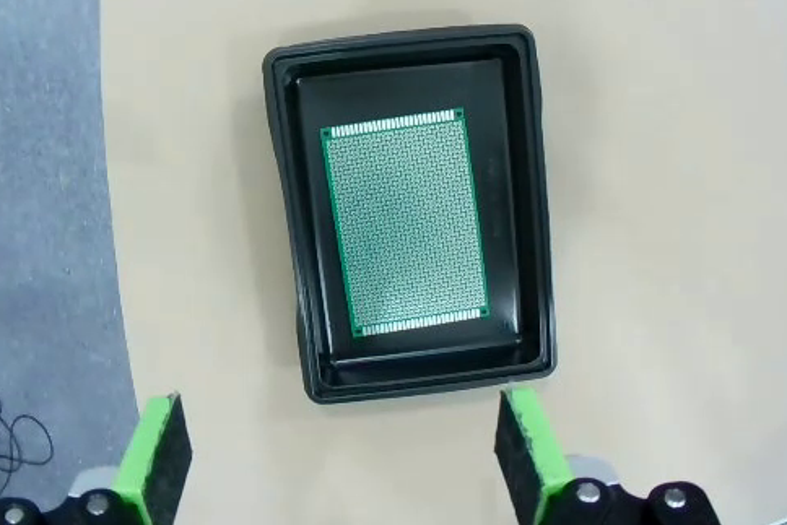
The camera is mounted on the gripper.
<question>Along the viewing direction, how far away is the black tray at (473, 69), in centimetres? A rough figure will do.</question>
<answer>Roughly 31 centimetres</answer>
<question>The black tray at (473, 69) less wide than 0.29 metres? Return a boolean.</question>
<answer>True</answer>
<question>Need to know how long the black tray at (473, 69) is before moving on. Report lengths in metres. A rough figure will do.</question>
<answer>Roughly 0.19 metres</answer>
